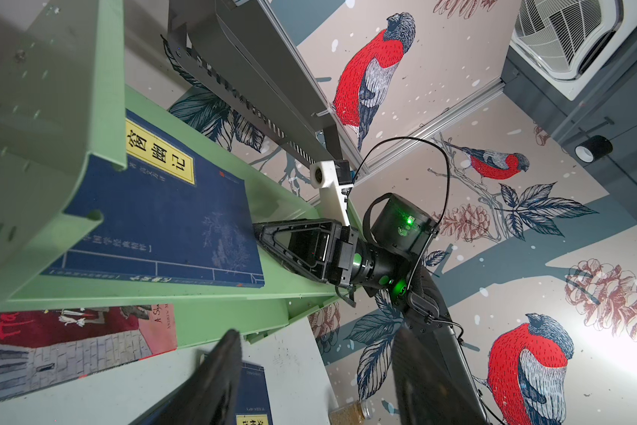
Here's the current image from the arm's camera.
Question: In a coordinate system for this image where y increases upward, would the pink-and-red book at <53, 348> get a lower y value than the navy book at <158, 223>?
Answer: yes

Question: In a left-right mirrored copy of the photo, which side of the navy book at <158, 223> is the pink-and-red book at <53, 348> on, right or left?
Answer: right

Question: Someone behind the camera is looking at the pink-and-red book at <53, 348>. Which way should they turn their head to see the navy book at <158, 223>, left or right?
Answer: right

